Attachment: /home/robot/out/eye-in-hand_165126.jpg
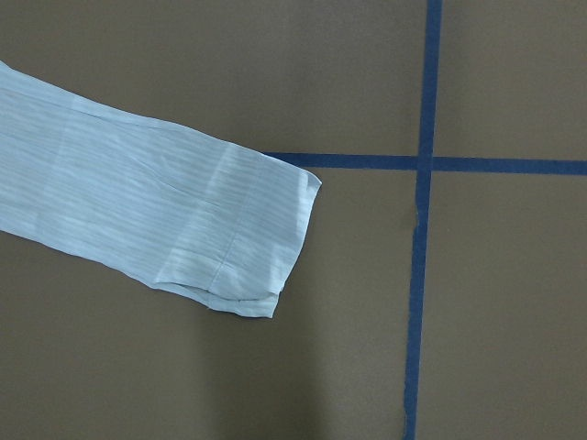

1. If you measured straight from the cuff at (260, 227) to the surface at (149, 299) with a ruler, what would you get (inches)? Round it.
4
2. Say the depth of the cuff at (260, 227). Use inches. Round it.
13
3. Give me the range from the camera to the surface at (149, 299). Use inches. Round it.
13
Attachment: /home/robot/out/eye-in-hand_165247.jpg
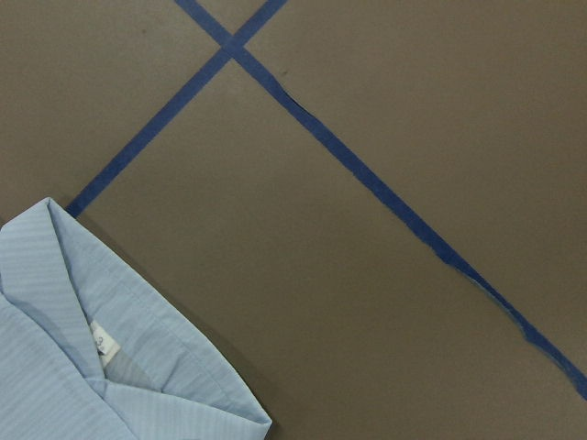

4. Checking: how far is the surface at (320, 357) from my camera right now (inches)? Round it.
10
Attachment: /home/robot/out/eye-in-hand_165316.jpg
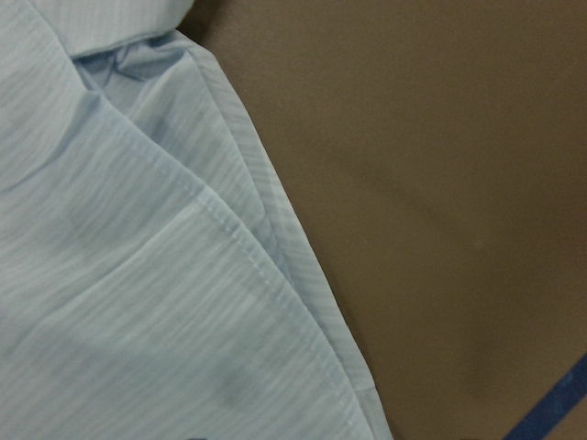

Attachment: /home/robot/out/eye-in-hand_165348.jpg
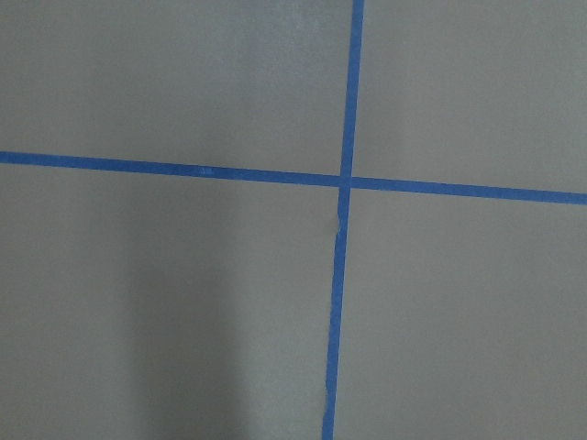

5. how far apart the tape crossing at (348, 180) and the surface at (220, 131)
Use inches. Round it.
5
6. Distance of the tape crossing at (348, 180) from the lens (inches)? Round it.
15
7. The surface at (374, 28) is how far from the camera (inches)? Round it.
15
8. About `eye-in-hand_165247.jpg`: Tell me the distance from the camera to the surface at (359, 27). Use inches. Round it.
11
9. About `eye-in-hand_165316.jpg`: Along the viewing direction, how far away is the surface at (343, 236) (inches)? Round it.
7
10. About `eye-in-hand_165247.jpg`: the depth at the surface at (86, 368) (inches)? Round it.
11
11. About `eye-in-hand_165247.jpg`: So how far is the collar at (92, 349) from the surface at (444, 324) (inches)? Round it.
9
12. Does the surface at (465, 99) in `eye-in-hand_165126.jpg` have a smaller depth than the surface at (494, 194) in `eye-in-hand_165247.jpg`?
No
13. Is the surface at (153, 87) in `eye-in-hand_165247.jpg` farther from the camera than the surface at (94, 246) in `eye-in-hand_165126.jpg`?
No
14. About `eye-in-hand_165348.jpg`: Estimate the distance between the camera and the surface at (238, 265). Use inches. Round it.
15
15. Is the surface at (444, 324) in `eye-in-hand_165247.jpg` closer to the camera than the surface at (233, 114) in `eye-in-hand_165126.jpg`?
Yes
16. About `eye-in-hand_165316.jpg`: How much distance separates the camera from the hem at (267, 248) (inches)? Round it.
7
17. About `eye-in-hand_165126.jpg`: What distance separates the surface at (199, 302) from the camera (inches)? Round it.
13
